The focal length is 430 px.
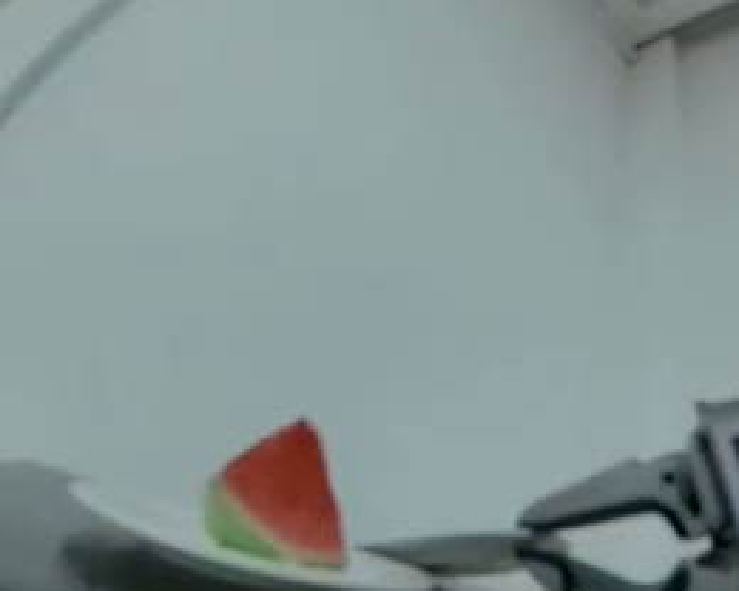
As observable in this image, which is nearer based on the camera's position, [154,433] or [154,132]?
[154,433]

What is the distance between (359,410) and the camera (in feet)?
1.636

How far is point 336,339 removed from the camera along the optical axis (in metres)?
0.516

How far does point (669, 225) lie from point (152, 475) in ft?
3.213

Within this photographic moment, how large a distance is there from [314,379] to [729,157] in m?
1.024

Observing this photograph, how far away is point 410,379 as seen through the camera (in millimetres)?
543

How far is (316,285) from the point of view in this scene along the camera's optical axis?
527mm

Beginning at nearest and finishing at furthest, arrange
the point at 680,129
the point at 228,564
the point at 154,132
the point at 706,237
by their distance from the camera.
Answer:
the point at 228,564
the point at 154,132
the point at 706,237
the point at 680,129

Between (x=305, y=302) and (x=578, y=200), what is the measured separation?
0.636 m

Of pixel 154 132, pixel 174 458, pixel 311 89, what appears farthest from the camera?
pixel 311 89

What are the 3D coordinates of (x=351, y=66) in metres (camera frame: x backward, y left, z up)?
(-0.658, 0.039, 0.336)

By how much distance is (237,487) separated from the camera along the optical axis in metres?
0.151

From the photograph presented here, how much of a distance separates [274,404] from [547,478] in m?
0.439

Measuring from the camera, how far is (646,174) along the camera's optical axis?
918 millimetres

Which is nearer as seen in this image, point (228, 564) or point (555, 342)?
point (228, 564)

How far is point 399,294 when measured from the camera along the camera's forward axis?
1.889 ft

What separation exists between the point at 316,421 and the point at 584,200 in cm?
72.7

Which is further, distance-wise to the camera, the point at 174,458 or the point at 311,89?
the point at 311,89

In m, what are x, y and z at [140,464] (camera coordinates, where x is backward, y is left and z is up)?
(-0.386, 0.224, -0.142)

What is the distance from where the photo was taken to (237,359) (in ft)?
1.509

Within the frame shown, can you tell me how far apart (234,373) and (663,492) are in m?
0.410

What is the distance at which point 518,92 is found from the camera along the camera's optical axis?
0.856 m

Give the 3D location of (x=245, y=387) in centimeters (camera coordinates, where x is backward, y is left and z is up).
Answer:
(-45.4, 13.1, -9.0)
